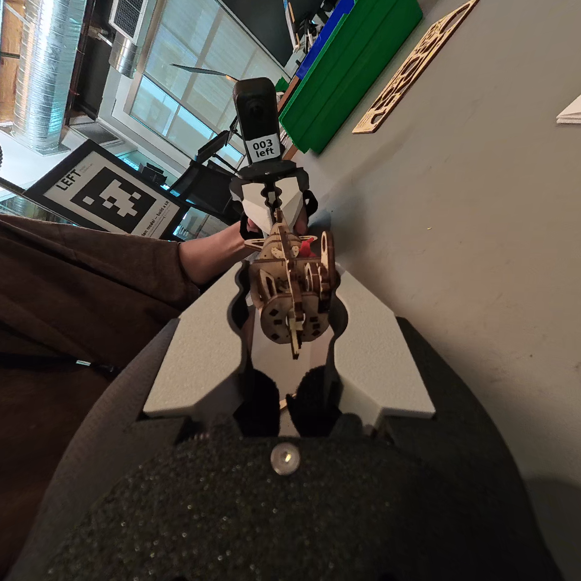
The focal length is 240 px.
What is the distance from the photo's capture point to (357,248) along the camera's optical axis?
23.4 cm

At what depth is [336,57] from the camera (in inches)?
16.84

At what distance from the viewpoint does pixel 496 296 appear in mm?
117

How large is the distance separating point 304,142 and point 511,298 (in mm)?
505

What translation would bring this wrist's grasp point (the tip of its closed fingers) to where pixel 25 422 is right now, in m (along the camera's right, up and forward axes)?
(-0.279, -0.155, 0.105)

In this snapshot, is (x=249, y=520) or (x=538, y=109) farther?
(x=538, y=109)

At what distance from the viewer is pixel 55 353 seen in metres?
0.32

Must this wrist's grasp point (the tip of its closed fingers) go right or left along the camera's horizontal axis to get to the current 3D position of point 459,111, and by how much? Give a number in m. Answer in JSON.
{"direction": "right", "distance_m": 0.146}

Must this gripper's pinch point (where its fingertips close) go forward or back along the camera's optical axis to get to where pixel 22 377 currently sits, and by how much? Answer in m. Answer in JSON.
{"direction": "forward", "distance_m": 0.130}

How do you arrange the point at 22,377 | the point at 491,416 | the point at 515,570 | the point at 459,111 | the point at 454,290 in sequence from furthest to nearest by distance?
the point at 22,377
the point at 459,111
the point at 454,290
the point at 491,416
the point at 515,570

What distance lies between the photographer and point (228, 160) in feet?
16.21

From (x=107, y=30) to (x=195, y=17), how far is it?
128.3 centimetres

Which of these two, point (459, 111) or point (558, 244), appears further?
point (459, 111)

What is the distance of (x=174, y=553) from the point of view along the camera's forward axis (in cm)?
3.8

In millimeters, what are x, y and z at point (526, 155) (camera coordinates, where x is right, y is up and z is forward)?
(136, 78, 140)

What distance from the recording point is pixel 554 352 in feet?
0.30

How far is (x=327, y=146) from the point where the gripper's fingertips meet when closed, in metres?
0.47

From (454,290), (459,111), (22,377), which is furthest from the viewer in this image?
(22,377)

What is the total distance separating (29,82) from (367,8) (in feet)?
12.82

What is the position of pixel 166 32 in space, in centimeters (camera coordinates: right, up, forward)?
(-194.2, 404.3, 382.0)

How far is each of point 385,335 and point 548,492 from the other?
0.07 m

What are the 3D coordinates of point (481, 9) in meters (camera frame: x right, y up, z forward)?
(0.207, 0.305, 0.264)

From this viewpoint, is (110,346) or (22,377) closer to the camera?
(22,377)

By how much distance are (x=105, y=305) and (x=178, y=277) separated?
122 millimetres

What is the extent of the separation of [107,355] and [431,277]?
42.7cm

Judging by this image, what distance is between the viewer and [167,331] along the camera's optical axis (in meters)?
0.09

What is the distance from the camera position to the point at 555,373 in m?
0.09
